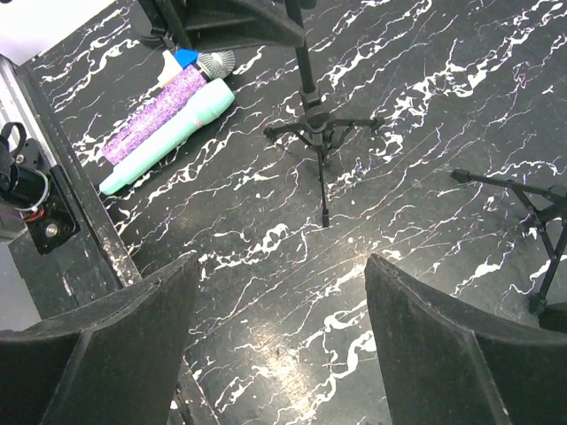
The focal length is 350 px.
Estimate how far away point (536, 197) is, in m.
0.404
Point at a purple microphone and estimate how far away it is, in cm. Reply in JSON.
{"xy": [211, 66], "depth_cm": 49.1}
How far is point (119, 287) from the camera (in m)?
0.484
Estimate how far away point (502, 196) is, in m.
0.412
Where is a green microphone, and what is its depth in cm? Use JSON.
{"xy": [213, 99], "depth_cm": 48.1}
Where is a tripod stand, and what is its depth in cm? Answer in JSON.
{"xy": [317, 124], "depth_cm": 36.1}
